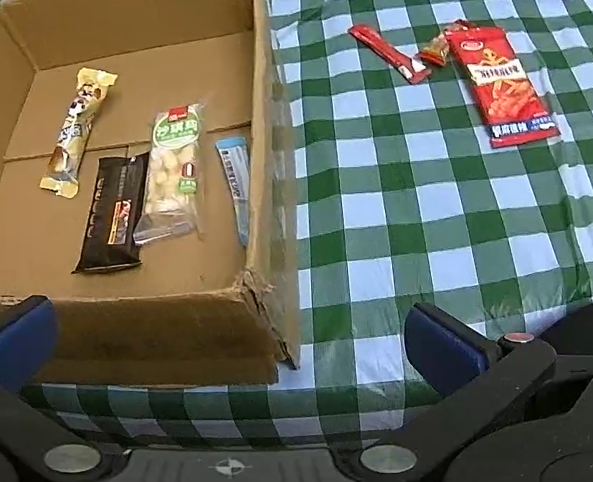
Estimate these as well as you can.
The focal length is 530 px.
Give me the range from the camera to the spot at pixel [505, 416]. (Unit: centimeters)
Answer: Its depth is about 7.4 centimeters.
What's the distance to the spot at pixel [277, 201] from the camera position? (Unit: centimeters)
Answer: About 32.4 centimeters.
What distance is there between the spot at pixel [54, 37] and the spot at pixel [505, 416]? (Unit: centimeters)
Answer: Estimated: 54.7 centimeters.
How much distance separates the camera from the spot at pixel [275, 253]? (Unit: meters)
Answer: About 0.300 meters from the camera.
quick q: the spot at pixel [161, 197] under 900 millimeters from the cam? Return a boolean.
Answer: true
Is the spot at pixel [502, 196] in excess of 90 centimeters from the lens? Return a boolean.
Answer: false
